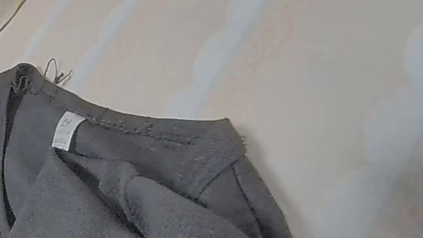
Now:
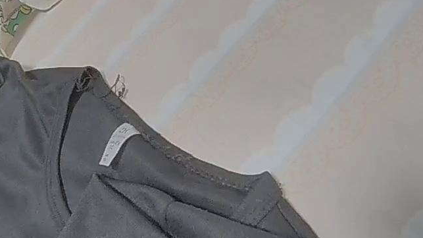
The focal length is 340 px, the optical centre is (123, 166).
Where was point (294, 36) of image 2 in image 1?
out of view
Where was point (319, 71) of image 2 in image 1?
[404, 29]
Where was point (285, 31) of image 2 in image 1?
out of view
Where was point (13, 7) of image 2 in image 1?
out of view
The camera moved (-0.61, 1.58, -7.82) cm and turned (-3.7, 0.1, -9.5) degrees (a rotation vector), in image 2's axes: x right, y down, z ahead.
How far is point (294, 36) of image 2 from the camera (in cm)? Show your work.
Same point in image 1: out of view, so can't triangulate
Estimated depth ≈ 18.0 cm
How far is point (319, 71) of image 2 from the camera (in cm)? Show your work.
Same point in image 1: (404, 29)
Lens distortion: too large to triangulate
Estimated depth ≈ 16.3 cm
